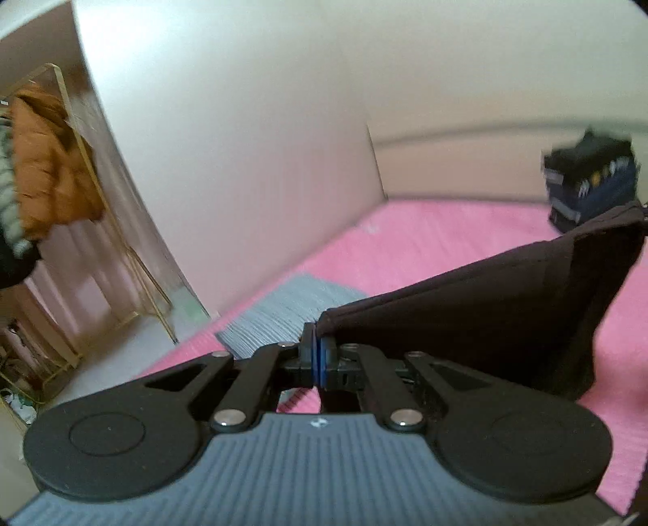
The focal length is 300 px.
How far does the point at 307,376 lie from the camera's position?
0.106m

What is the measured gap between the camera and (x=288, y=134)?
133.9cm

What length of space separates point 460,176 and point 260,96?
1.029 meters

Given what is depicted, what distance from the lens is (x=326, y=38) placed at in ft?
4.308

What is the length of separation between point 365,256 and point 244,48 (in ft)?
3.725

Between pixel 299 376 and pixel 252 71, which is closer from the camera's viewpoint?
pixel 299 376

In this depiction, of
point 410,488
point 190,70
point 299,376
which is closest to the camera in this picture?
point 410,488

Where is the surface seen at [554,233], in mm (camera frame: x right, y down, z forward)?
(806, -135, 823)

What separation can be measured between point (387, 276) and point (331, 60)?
4.053ft

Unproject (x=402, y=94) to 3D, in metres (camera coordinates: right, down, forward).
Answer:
(0.410, -0.926, 1.342)

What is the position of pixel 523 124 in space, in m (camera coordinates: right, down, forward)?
(0.818, -0.602, 0.922)

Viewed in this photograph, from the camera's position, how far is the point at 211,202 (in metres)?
1.199

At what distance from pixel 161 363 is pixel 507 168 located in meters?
1.692

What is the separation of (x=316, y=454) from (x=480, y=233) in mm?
1142

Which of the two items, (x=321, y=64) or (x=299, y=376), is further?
(x=321, y=64)

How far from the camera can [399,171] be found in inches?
62.43

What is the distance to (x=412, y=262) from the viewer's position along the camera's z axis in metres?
1.030

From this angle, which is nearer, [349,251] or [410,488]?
[410,488]

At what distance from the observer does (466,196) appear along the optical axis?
4.387 feet

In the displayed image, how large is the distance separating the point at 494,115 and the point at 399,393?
1369 mm

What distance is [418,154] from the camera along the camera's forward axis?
146.1 centimetres

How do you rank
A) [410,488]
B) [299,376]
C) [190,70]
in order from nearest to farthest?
1. [410,488]
2. [299,376]
3. [190,70]

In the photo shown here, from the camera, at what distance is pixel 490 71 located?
2.991ft
